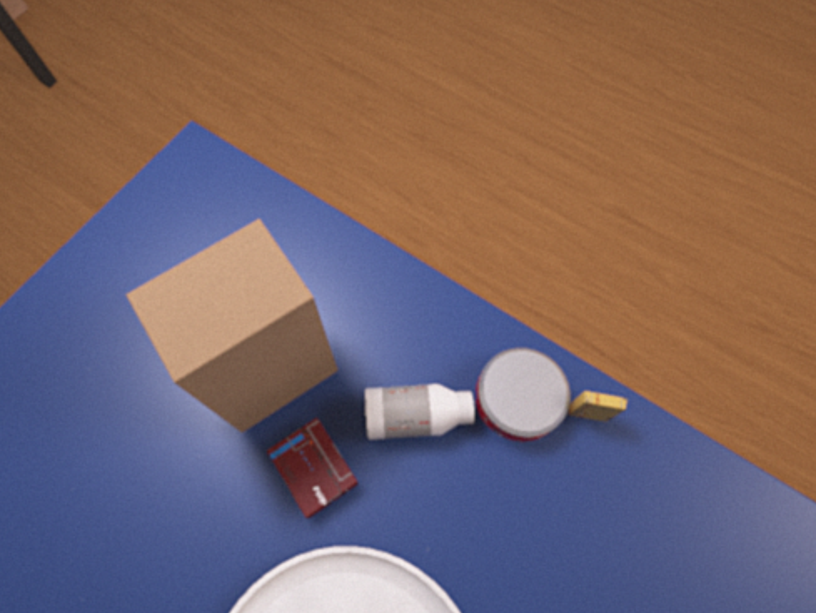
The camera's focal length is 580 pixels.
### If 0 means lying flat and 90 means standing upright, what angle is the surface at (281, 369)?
~90 deg

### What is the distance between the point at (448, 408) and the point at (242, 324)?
~0.21 metres

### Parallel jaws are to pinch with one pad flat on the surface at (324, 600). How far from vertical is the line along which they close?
~0 deg

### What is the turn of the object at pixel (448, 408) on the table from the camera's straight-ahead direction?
~83 deg

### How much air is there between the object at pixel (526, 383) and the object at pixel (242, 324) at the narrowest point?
~0.14 metres

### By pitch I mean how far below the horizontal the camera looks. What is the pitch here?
~67 deg

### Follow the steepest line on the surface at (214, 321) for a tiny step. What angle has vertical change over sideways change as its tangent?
~0 deg

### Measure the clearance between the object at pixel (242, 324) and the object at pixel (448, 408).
~0.04 metres

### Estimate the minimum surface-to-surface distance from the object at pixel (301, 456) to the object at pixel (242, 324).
~0.03 metres

